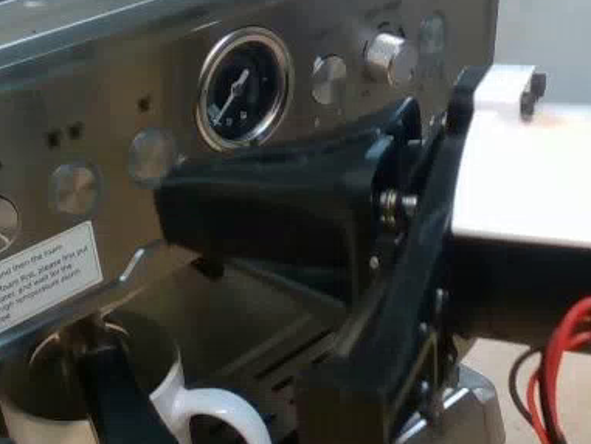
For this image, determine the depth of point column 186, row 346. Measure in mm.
Around 515 mm

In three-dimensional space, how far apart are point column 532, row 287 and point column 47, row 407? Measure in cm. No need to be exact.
Around 25 cm

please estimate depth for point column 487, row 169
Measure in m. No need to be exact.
Around 0.22 m

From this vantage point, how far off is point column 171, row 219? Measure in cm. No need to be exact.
Around 27 cm

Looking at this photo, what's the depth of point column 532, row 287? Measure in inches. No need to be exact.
Around 9 in

